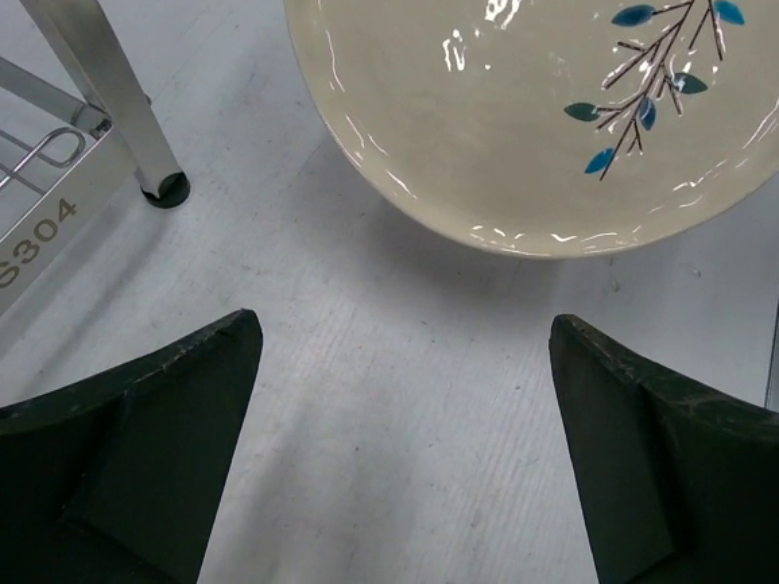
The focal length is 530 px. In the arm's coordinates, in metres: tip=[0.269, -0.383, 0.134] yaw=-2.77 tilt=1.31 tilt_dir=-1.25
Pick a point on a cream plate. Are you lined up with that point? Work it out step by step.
Cream plate: at (553, 97)
Going straight down, the gripper lands at: (367, 400)
Error right in the picture ≈ 0.057 m
Error up in the picture ≈ 0.094 m
Picture right, in the arm's axes = (cos(yaw), sin(yaw)) = (cos(-2.77), sin(-2.77)) = (-0.932, -0.363)
Picture up, in the arm's axes = (-sin(yaw), cos(yaw)) = (0.363, -0.932)
Move = error right * picture right + error up * picture up = 0.057 * (-0.932, -0.363) + 0.094 * (0.363, -0.932) = (-0.019, -0.108) m
Target = tip + move = (0.269, -0.383) + (-0.019, -0.108) = (0.250, -0.491) m
Length of the move = sqrt((-0.019)^2 + (-0.108)^2) = 0.110 m
Lined up (within 0.02 m)? 0.110 >= 0.02, so no
